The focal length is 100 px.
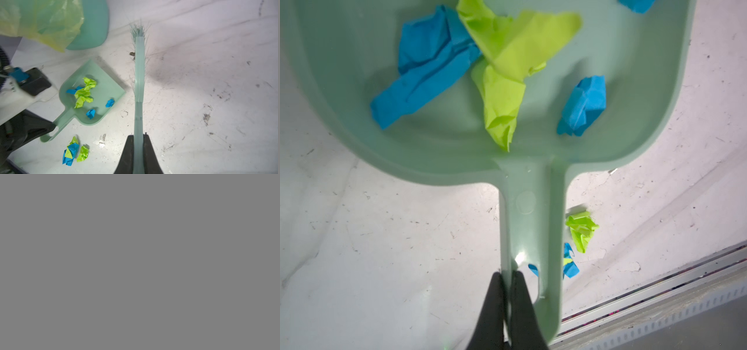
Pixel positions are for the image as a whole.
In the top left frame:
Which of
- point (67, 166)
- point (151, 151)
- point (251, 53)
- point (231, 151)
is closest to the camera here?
point (151, 151)

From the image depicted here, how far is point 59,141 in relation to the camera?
0.307 meters

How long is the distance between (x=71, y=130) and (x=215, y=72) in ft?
1.471

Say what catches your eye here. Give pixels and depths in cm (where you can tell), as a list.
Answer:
- pan (105, 84): 29.5 cm
- mint-green brush (140, 67)

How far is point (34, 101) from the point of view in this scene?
16.2cm

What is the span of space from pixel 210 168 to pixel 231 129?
97mm

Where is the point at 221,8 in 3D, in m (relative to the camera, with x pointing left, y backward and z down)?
(-0.249, -0.286, -0.208)

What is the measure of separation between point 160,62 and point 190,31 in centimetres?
12.6

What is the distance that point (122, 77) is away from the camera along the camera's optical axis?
1.003 feet

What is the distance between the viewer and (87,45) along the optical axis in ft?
1.000

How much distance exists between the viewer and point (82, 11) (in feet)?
0.642

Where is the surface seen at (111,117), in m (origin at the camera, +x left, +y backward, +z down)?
(0.077, -0.289, 0.091)

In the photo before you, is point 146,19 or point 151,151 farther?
point 146,19

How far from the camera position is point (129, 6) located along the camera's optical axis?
1.146 ft

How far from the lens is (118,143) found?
0.272 m

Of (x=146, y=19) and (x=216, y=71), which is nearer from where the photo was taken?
(x=216, y=71)

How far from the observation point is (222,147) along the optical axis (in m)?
0.227

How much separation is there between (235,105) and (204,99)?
2.69 inches
